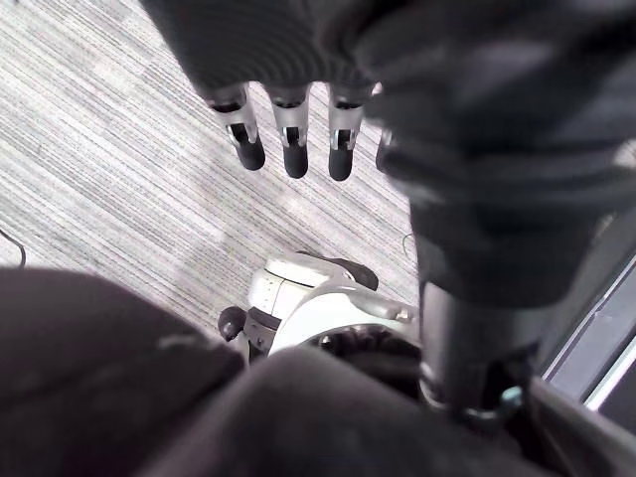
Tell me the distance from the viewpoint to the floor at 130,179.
Roughly 56.4 centimetres from the viewpoint.
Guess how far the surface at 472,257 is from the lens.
Approximately 6.2 centimetres.
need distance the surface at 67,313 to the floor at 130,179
About 61.6 centimetres apart.
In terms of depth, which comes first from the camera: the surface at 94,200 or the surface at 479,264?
Going with the surface at 479,264.
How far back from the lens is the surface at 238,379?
It's 6.4 centimetres away.
